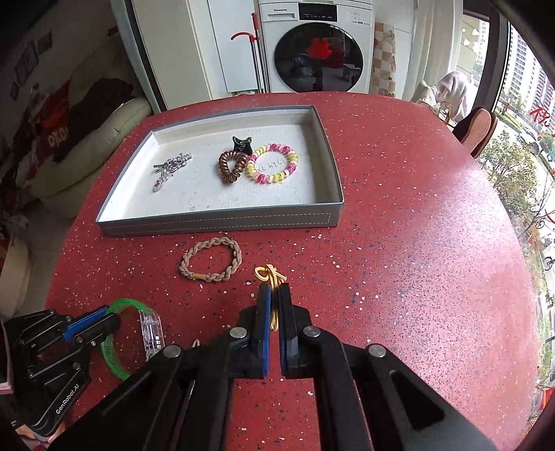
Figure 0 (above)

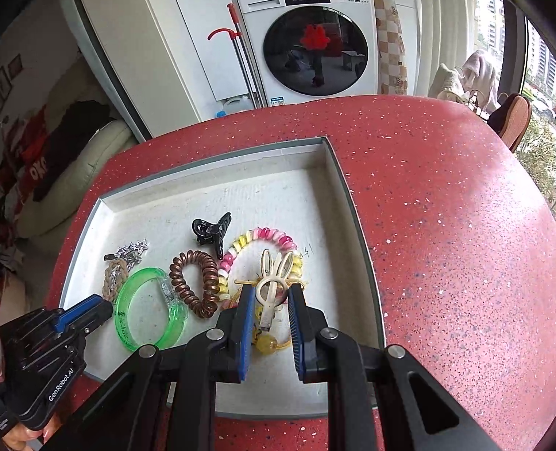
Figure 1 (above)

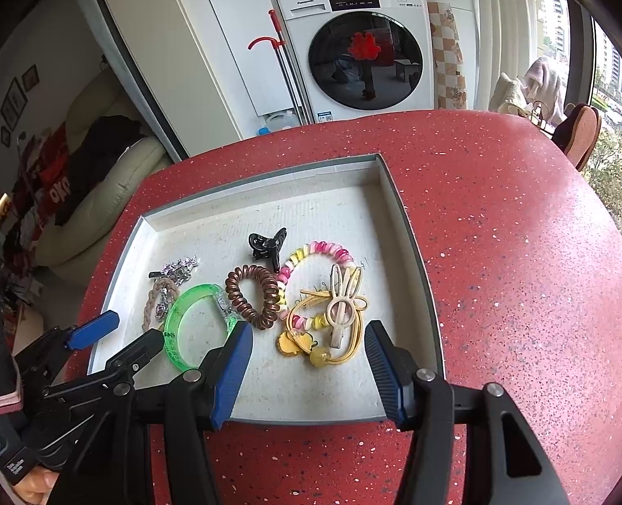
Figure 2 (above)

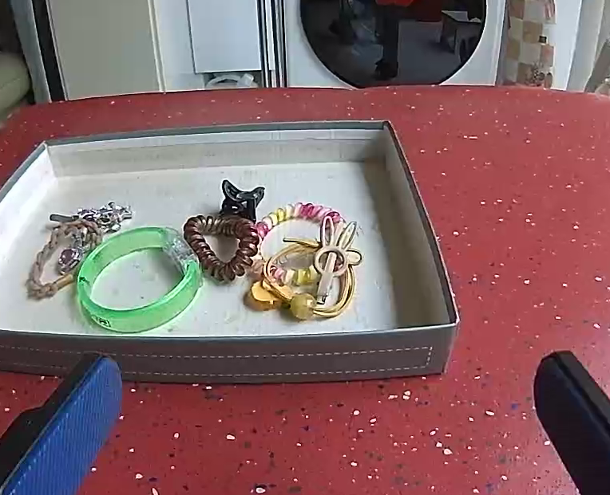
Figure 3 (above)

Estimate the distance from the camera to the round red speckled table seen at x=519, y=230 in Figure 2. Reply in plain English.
Its depth is about 17.4 cm.
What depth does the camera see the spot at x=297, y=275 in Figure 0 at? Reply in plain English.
Its depth is about 18.6 cm.
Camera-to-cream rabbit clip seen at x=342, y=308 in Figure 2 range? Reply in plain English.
Estimated at 15.9 cm.
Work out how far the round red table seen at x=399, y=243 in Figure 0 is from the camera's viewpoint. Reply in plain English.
I'd estimate 19.0 cm.
